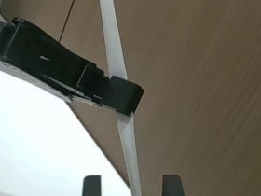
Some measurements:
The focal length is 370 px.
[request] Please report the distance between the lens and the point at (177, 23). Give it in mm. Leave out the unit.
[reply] 521
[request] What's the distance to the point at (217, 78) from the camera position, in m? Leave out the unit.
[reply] 0.469
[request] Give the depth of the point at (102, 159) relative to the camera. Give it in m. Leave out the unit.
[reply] 0.613
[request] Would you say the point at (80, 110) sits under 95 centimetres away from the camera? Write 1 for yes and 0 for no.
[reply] 1
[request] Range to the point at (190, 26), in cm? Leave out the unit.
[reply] 50.4
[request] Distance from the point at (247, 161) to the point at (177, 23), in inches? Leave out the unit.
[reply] 8.3
